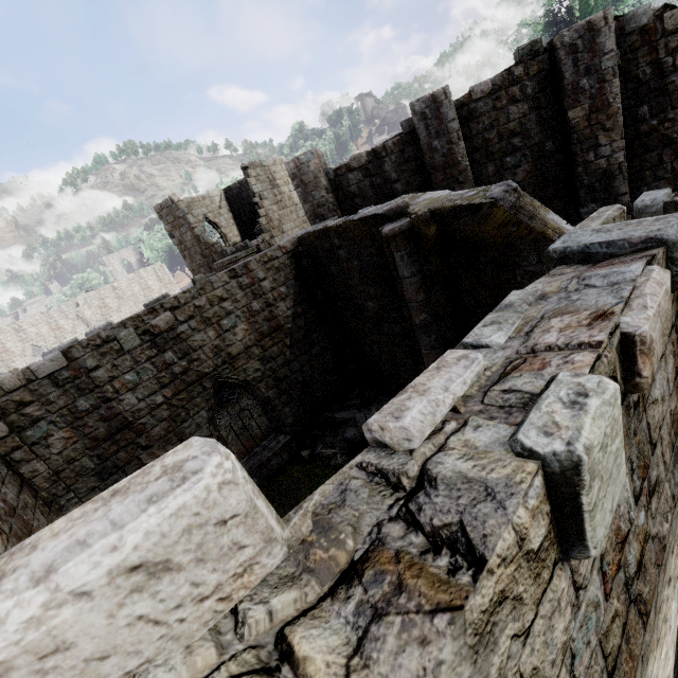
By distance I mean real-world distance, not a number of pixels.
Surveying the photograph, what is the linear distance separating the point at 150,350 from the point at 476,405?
9.25 metres

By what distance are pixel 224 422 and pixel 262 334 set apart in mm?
7282

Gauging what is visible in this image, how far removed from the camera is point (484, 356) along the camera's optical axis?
1.59 m

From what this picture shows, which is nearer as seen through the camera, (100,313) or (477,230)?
(477,230)

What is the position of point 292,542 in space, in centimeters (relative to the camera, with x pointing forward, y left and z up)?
(112, 15, -67)

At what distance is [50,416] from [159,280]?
3952 centimetres

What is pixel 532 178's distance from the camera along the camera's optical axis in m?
11.6

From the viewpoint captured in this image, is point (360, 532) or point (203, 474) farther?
point (360, 532)

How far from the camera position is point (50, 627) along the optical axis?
2.18 feet

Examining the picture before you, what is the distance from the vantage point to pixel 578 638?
132 centimetres

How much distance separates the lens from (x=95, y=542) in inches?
28.4

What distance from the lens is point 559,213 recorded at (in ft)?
39.1

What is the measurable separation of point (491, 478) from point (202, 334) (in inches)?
379

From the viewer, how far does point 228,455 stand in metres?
0.89

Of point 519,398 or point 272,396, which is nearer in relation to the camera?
point 519,398

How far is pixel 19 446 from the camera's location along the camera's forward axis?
7215mm

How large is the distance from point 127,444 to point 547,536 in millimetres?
9958

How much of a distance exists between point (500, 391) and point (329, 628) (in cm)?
100

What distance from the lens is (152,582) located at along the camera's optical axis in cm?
77

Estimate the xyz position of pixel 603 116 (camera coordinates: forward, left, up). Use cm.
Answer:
(1016, -792, 668)

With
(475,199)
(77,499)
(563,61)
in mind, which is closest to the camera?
(475,199)

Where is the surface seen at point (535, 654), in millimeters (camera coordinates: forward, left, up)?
(1022, -593, -951)

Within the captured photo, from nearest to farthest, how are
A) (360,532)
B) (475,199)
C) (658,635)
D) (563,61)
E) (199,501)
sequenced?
(199,501), (360,532), (658,635), (475,199), (563,61)
